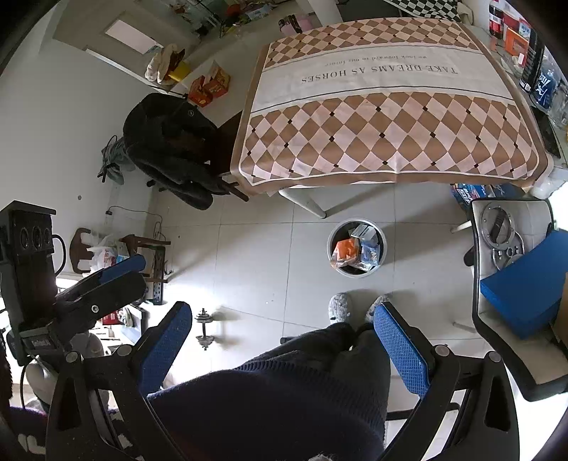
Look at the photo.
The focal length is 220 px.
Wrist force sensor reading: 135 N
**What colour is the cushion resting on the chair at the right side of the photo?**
The cushion on the chair is blue.

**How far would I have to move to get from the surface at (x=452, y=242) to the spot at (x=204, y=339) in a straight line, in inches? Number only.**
65.8

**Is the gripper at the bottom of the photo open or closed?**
The gripper is open.

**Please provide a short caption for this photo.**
Wide-angle overhead view of a cluttered room

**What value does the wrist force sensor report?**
The wrist force sensor reports 135 N.

